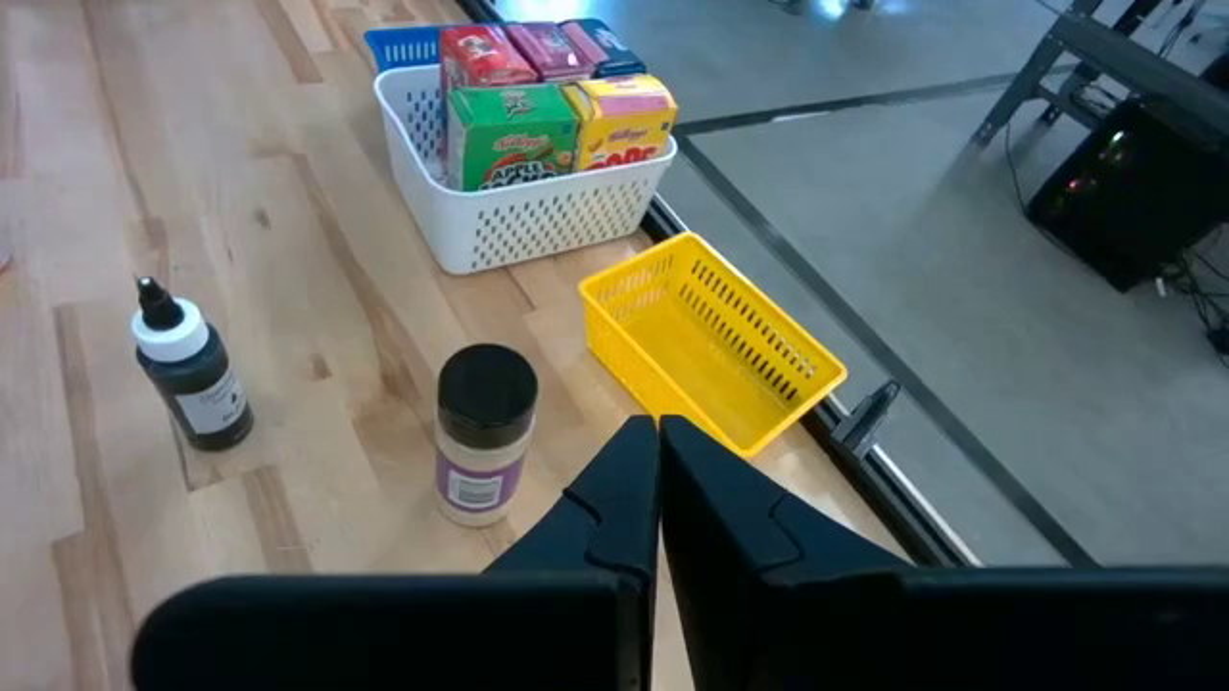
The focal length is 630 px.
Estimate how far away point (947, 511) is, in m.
1.440
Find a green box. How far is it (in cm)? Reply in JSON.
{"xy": [513, 125], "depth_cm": 37.9}
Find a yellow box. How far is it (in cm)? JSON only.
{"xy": [625, 106], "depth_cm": 41.1}
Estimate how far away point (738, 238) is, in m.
1.908
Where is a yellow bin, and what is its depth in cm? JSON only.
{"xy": [719, 363], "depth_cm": 45.5}
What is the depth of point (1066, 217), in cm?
221.4
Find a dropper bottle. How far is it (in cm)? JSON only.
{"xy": [181, 352], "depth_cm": 28.0}
